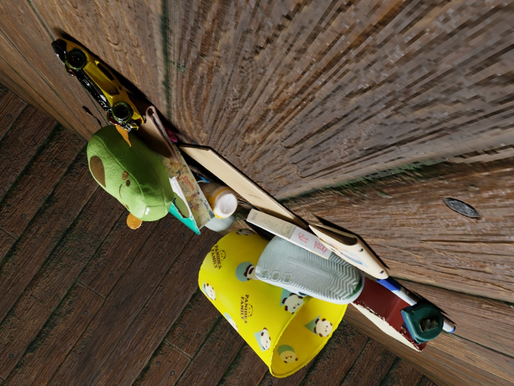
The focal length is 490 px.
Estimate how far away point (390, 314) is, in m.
0.804
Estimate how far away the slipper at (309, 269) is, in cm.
88.6
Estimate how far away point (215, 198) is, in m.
1.030
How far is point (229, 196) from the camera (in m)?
0.975
